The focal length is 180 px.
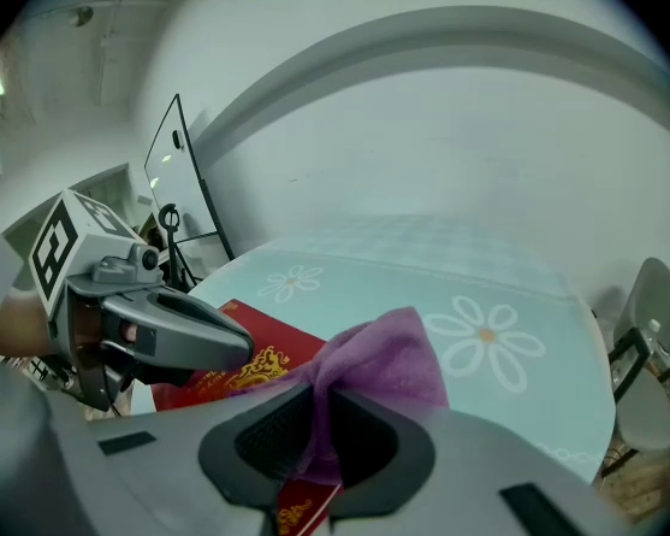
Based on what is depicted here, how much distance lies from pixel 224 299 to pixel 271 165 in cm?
84.4

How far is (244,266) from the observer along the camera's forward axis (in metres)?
0.553

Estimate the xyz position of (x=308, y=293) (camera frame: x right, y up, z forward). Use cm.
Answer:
(-5.0, -4.8, 33.8)

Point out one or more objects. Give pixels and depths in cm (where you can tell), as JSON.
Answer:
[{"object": "worktop", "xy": [505, 266]}, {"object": "book", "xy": [280, 340], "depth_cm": 17.6}]

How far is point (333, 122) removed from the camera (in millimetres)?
683

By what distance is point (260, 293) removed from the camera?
374 mm

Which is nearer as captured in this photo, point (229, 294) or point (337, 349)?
point (337, 349)

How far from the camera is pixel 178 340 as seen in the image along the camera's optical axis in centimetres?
8.0

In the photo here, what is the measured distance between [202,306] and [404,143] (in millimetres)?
799

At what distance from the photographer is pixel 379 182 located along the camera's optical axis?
0.734 metres

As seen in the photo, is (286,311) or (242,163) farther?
(242,163)

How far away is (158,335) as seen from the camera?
0.074 metres

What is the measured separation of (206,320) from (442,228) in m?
0.619

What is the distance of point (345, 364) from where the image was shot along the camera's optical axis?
9.5 centimetres

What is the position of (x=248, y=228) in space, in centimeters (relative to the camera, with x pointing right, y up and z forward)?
(-63.2, 30.3, 125.2)

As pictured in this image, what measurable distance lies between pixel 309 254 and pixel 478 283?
0.407 metres

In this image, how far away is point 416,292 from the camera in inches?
11.15
